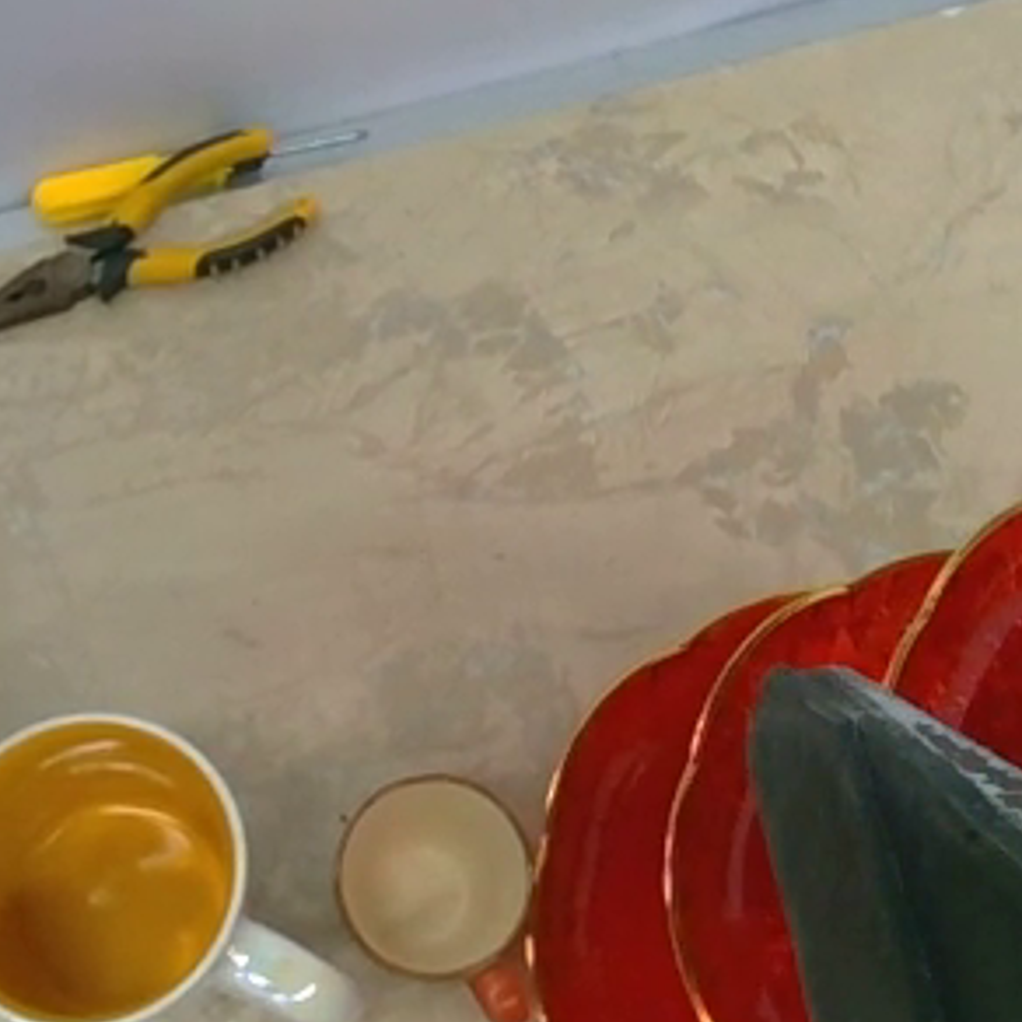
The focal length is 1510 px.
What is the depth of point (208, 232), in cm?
63.2
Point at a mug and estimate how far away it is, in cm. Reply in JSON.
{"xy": [439, 873], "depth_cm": 53.4}
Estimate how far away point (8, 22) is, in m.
0.559
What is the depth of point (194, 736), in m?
0.549
